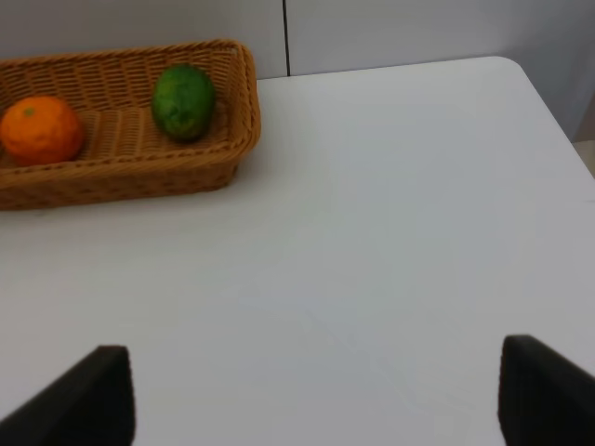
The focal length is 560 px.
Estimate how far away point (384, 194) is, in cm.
48.7
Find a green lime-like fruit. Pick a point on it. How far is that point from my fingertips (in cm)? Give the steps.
Where the fingertips would meet: pixel (318, 370), depth ~ 12.0 cm
Green lime-like fruit: pixel (182, 106), depth ~ 48.9 cm
Forward = object depth - fingertip depth = 48.9 - 12.0 = 36.9 cm
Right of the fingertips ~ -10.4 cm
Down from the fingertips ~ -13.5 cm
Total distance = sqrt(forward**2 + right**2 + down**2) = sqrt(36.9**2 + (-10.4)**2 + (-13.5)**2) = 40.6 cm
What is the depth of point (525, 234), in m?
0.444
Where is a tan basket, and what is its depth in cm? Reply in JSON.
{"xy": [126, 160], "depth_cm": 44.8}
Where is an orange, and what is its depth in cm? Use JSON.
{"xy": [42, 132], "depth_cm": 47.9}
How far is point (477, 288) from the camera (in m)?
0.413
